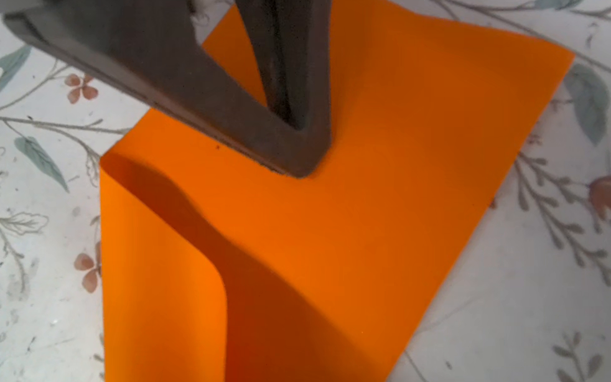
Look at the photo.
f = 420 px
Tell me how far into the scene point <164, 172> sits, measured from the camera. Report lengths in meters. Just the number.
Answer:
0.125
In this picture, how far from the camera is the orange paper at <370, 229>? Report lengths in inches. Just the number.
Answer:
4.7
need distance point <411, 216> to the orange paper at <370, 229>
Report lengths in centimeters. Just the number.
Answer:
1.1
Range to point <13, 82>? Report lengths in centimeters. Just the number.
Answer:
13.7
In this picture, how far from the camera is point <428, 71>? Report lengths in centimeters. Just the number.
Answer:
13.5
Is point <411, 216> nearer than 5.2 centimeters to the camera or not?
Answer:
No
